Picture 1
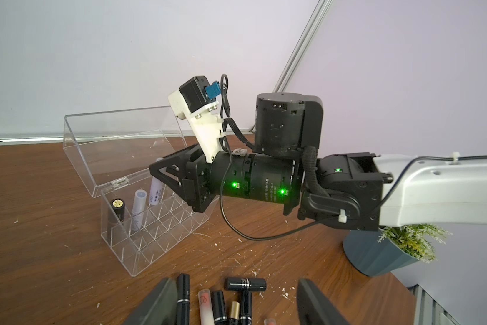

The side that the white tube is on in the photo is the left.
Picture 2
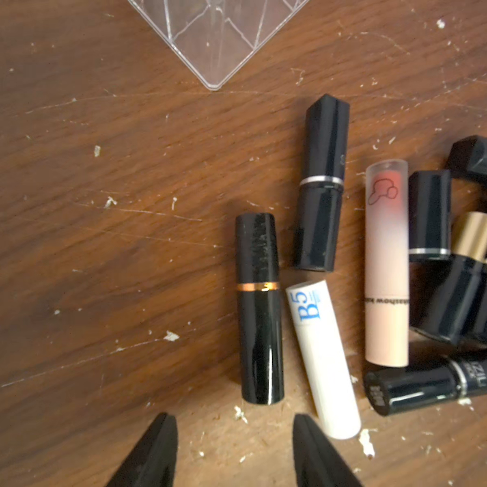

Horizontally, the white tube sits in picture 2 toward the right.
